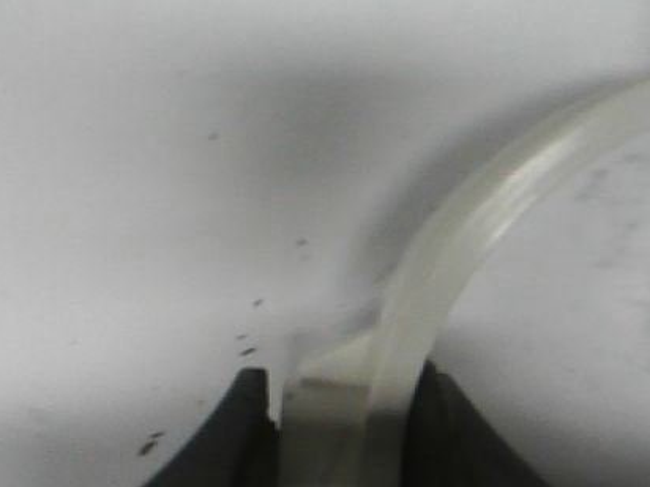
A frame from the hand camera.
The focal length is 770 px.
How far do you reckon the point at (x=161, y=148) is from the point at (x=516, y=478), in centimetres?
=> My estimate is 8.6 centimetres.
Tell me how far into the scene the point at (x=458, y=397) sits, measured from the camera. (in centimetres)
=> The depth is 11.2 centimetres.
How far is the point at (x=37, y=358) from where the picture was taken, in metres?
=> That's 0.145 metres.
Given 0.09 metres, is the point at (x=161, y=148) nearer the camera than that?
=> no
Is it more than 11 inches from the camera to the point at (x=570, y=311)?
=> no
